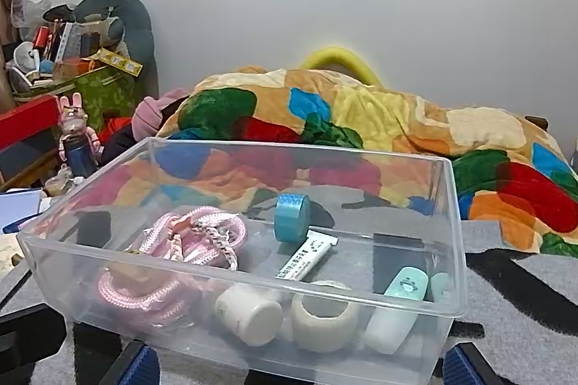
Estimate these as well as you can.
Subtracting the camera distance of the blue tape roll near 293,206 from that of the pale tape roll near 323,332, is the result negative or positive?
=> Negative.
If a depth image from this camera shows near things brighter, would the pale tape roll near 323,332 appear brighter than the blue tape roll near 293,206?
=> Yes.
